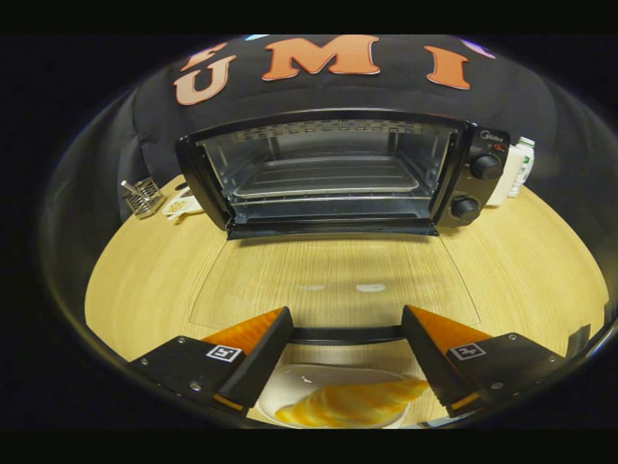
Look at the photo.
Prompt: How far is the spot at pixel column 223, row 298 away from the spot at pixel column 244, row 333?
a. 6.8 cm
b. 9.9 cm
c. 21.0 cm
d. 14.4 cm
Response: d.

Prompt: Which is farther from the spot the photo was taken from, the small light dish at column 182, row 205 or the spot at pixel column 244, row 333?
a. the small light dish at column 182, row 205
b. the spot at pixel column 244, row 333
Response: a.

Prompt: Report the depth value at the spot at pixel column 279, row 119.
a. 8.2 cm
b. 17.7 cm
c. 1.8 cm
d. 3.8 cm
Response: b.

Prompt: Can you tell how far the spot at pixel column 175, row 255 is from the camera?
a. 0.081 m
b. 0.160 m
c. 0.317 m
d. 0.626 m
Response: c.

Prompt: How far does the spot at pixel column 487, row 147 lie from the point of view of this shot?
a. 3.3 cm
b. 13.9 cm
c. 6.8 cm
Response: b.

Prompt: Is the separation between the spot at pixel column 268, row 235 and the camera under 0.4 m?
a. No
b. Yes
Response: b.

